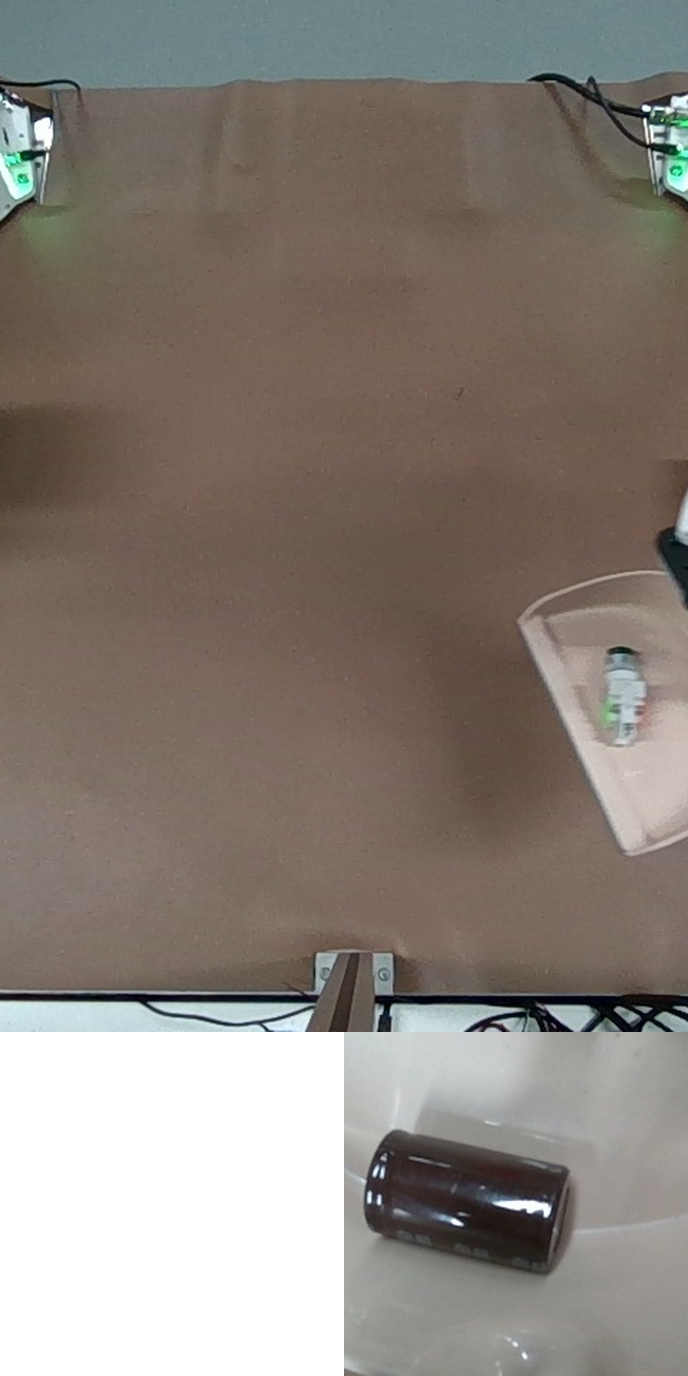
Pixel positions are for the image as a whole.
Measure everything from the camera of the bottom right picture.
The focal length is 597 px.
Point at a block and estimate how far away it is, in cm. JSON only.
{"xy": [466, 1201], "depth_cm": 16.5}
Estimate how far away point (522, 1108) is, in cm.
18.5
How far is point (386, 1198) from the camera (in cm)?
16.6
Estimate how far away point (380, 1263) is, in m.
0.167
